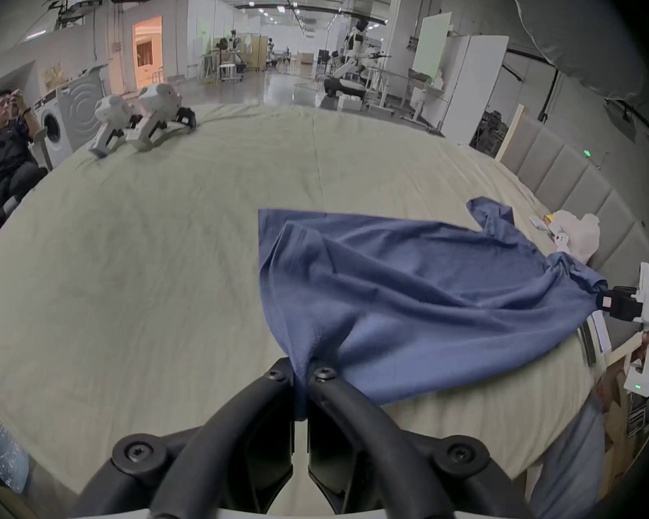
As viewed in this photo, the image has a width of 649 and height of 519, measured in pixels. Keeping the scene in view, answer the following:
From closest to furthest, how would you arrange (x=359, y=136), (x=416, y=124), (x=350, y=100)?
1. (x=359, y=136)
2. (x=350, y=100)
3. (x=416, y=124)

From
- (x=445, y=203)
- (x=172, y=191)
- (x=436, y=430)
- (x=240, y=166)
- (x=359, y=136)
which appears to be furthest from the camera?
(x=359, y=136)

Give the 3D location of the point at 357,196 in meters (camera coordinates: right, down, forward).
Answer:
(0.061, -0.113, 0.396)

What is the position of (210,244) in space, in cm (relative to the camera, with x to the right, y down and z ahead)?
(-14.7, -1.9, 26.6)

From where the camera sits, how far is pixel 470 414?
17.9 centimetres

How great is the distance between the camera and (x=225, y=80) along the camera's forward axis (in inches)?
141.22

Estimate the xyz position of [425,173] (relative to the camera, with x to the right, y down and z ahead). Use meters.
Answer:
(0.270, -0.224, 0.540)

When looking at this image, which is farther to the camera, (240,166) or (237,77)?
(237,77)

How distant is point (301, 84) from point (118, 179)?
4959 millimetres

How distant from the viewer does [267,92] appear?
3.094 metres

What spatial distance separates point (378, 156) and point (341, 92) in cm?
346.8

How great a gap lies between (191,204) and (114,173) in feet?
0.972

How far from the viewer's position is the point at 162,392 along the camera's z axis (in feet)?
0.481

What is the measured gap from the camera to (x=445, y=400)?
19.0 cm

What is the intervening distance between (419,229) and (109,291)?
1.396 feet

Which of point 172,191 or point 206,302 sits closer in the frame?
point 206,302

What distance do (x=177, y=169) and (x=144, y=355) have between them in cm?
36.8

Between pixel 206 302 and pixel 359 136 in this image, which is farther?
pixel 359 136

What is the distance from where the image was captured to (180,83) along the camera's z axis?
362.1 centimetres

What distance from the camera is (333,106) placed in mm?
2892

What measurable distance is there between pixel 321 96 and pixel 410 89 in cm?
206.4

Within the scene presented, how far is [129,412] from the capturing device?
122 mm

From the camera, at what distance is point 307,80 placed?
4.202 m
